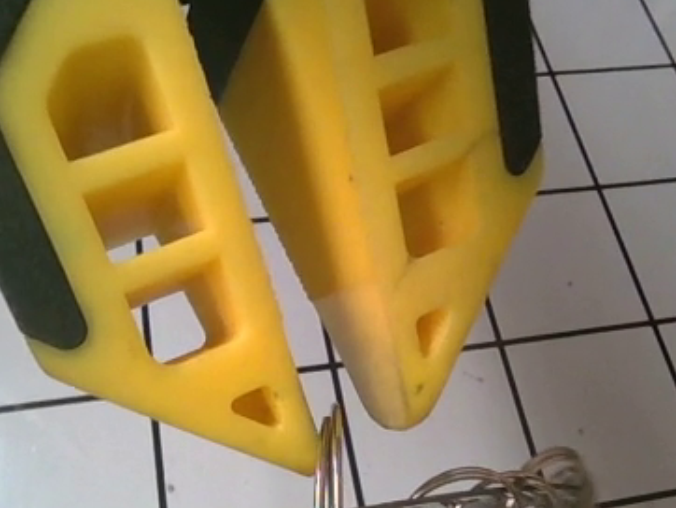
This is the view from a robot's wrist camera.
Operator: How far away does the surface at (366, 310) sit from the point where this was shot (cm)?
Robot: Approximately 9.5 cm
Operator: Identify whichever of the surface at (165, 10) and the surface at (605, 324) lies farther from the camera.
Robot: The surface at (605, 324)
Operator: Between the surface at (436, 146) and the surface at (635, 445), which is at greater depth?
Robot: The surface at (635, 445)
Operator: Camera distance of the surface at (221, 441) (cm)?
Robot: Approximately 8.4 cm
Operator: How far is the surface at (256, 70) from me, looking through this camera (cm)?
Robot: Approximately 10.4 cm
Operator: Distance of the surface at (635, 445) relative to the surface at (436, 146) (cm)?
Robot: Approximately 37.8 cm
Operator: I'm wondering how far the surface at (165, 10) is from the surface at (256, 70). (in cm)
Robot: Approximately 3.2 cm
